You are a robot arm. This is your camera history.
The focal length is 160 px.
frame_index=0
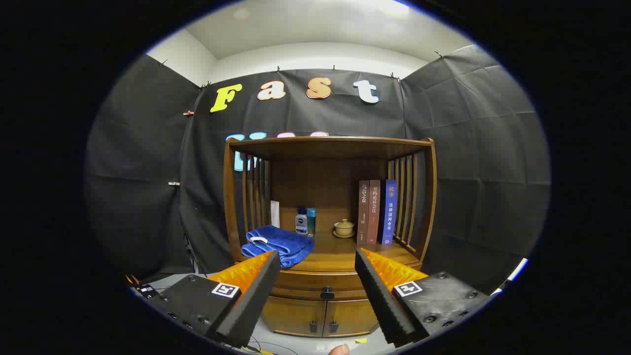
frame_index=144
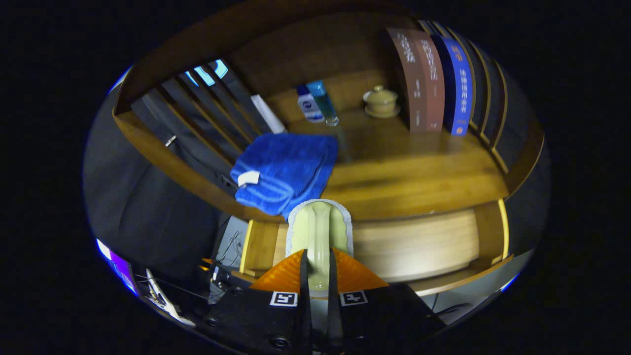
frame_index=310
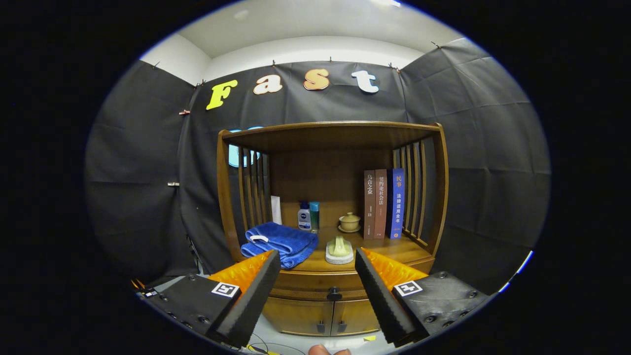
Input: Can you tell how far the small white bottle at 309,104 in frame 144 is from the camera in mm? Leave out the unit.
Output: 357
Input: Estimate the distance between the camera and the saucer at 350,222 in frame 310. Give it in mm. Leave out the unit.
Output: 574
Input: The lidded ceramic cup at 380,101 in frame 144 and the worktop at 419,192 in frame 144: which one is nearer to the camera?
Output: worktop
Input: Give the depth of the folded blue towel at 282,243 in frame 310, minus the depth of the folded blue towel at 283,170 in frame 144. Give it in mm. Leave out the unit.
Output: 129
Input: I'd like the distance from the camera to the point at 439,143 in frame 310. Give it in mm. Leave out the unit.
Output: 309
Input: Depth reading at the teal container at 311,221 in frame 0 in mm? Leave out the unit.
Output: 628
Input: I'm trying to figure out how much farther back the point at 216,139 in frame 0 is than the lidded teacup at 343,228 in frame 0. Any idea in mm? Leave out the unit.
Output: 408
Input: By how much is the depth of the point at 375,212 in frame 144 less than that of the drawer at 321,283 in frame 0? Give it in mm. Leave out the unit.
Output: 131
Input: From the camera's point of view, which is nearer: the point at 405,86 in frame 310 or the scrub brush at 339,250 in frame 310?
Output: scrub brush at 339,250 in frame 310
